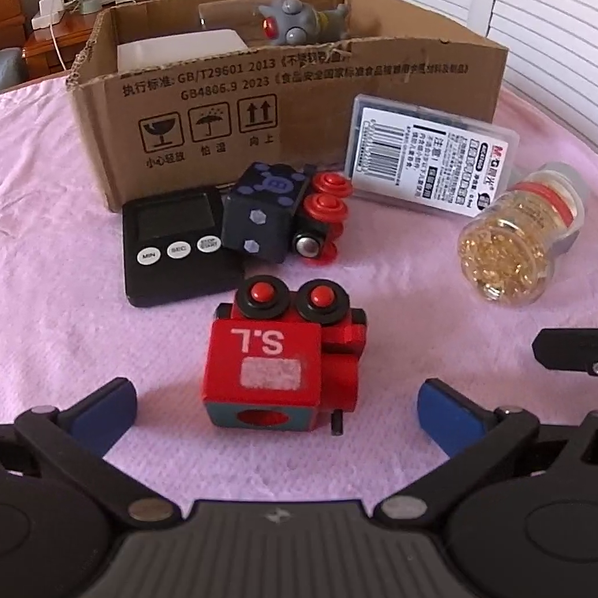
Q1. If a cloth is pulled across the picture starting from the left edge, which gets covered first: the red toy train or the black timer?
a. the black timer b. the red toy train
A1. a

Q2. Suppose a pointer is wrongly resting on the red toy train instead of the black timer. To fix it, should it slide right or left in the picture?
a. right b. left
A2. b

